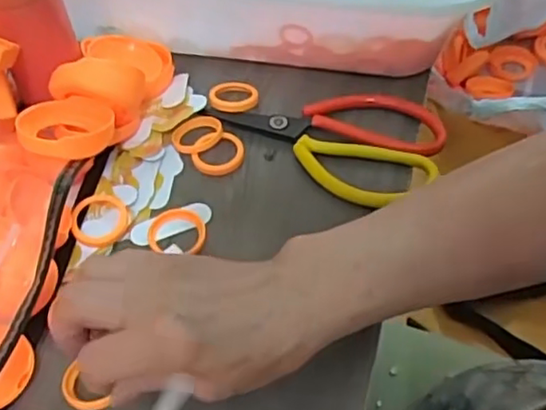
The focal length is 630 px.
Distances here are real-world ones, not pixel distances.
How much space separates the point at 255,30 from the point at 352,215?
14.8cm

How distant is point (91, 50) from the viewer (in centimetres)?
45.2

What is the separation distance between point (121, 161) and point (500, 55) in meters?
0.62

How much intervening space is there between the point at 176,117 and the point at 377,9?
0.500 feet

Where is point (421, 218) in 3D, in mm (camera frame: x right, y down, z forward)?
(71, 6, 309)

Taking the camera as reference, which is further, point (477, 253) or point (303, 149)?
point (303, 149)

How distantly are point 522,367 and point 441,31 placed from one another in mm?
247

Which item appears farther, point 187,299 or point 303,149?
point 303,149

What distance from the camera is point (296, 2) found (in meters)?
0.39

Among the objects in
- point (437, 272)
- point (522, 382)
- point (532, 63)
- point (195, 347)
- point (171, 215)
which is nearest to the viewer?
point (195, 347)

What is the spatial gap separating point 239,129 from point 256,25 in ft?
0.23

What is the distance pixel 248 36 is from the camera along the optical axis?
44.8 cm

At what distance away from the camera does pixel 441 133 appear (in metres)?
0.41

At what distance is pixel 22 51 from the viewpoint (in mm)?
399

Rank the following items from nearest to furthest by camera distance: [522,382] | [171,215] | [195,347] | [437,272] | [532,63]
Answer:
[195,347] < [437,272] < [171,215] < [522,382] < [532,63]

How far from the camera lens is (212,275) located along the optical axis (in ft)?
0.97

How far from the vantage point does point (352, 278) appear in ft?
0.98

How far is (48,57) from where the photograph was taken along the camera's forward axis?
0.41m

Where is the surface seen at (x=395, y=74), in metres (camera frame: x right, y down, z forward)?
(0.087, -0.093, 0.458)

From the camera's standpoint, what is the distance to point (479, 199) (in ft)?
1.01

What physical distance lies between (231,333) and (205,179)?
0.530 feet

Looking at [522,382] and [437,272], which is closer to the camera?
[437,272]

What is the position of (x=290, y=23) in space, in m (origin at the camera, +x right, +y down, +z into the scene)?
(0.012, -0.122, 0.424)
